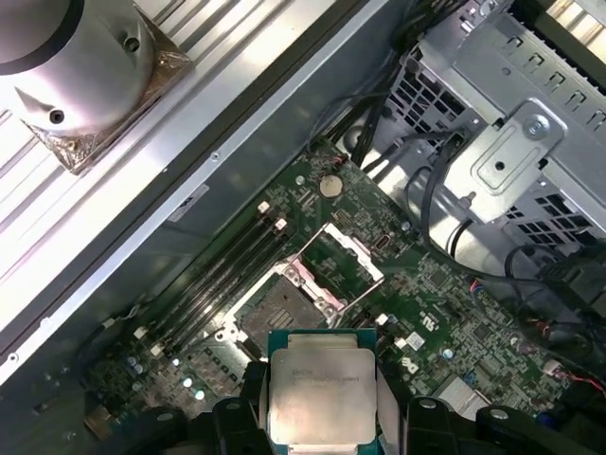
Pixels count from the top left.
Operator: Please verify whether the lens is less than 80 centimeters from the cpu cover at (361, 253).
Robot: Yep
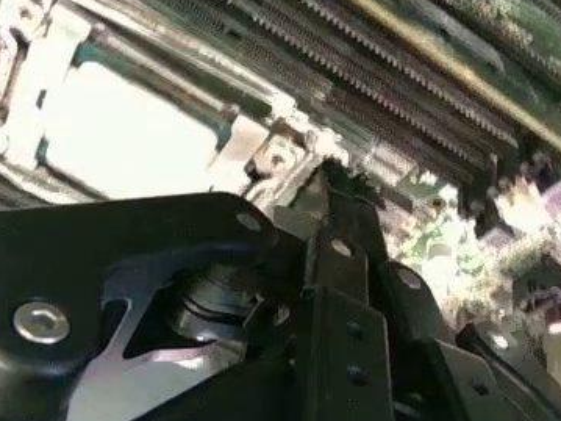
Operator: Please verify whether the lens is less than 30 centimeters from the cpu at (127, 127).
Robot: Yep
